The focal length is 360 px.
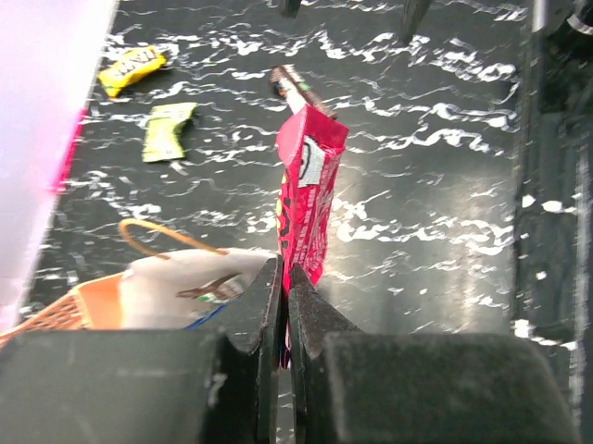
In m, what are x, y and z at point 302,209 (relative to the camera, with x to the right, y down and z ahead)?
(0.005, -0.006, 0.139)

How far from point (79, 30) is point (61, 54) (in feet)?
0.204

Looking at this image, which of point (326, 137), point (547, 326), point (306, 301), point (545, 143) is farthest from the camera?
point (545, 143)

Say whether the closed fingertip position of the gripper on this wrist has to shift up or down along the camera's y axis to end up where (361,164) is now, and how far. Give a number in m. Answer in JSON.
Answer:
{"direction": "up", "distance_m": 0.105}

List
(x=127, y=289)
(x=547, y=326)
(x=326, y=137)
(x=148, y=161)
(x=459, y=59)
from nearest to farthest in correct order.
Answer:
(x=326, y=137)
(x=127, y=289)
(x=547, y=326)
(x=459, y=59)
(x=148, y=161)

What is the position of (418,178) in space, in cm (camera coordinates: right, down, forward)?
(17.6, -6.3, 49.5)

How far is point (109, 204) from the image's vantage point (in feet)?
1.944

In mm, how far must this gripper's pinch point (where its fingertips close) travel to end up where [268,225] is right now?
378

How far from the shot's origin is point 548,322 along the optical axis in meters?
0.425

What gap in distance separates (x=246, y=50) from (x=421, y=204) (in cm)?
38.1

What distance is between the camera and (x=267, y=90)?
0.577 metres

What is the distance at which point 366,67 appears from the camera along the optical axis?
21.64 inches

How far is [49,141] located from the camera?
0.614 meters

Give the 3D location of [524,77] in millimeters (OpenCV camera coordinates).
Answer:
(324, -203, 495)

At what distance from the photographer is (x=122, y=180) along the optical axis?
0.598 meters

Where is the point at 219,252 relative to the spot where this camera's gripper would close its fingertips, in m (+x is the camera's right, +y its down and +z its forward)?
(-0.061, 0.006, 0.174)

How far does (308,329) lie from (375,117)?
19.67 inches

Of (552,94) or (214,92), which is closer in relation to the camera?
(552,94)

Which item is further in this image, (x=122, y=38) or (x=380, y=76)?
(x=122, y=38)

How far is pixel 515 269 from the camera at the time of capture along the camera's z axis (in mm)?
446

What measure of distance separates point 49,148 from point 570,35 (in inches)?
31.10

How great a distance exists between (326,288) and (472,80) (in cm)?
35.9

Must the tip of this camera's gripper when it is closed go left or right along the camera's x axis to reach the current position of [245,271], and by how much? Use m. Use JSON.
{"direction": "left", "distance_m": 0.042}

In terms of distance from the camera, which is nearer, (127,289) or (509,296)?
(127,289)

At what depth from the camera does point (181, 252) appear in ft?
1.105

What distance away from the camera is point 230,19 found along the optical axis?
0.625 m

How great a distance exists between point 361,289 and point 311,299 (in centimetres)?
39.4
